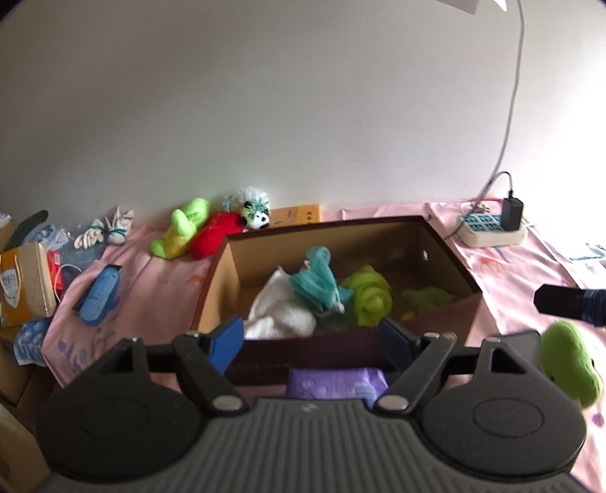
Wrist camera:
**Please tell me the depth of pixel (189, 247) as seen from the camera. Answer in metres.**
Approx. 0.587 metres

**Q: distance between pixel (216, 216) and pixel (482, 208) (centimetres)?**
Approx. 66.8 centimetres

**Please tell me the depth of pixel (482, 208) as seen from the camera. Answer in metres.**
Approx. 0.622 metres

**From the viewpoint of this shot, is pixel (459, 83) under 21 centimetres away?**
No

